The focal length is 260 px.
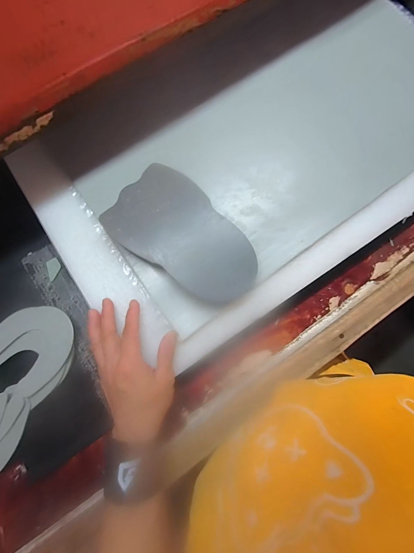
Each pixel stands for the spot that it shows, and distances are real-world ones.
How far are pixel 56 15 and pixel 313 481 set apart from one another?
1.416 ft

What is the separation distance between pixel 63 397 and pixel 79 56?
38.1 centimetres

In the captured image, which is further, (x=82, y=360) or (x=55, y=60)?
(x=82, y=360)

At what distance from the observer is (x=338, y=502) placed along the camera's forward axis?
0.545ft

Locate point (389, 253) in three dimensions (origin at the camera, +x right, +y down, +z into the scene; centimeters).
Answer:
(26.9, -3.4, 39.0)

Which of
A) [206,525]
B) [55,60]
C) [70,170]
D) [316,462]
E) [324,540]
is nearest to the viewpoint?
[324,540]

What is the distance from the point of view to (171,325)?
314 millimetres

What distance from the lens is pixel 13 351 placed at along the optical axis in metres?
0.33

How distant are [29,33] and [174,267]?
248 mm

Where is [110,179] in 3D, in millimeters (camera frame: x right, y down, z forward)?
(-135, -136, 371)

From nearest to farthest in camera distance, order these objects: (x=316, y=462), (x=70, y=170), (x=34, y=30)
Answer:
(x=316, y=462) → (x=34, y=30) → (x=70, y=170)

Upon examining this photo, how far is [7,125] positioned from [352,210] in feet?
1.34

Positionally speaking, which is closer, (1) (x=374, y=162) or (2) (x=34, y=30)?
(2) (x=34, y=30)

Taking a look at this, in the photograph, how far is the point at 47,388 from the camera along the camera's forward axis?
320 mm

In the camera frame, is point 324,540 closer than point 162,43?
Yes

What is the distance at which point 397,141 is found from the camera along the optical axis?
0.38m

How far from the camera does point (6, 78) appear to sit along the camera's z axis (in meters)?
0.25

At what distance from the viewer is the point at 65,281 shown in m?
0.36

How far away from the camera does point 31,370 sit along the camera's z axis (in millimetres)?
322

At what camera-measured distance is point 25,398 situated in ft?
1.04

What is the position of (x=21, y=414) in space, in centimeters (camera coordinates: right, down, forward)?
(-21.9, 16.3, 31.3)

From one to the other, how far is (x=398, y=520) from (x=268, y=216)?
0.29m
